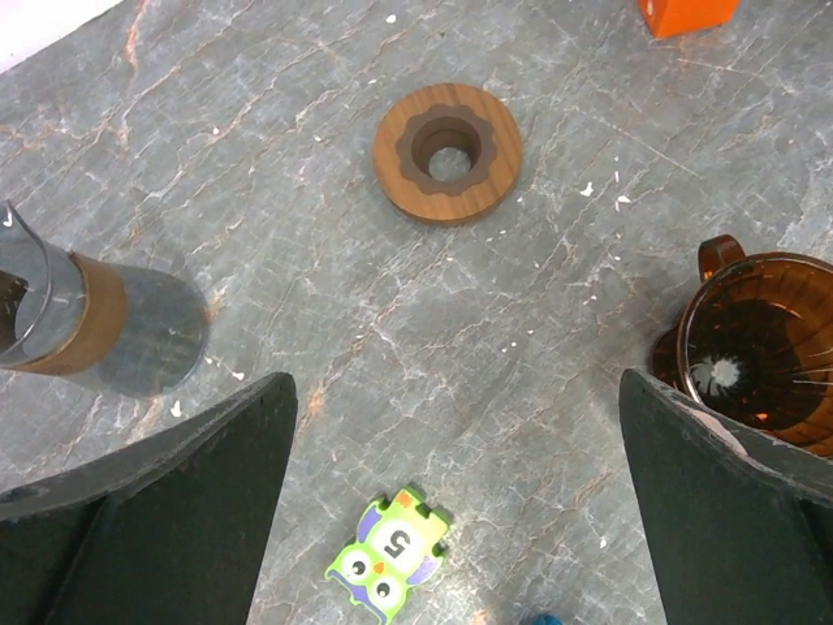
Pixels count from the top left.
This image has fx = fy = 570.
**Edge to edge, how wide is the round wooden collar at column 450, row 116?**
Probably around 0.097 m.

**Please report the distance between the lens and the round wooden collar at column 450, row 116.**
0.377 m from the camera.

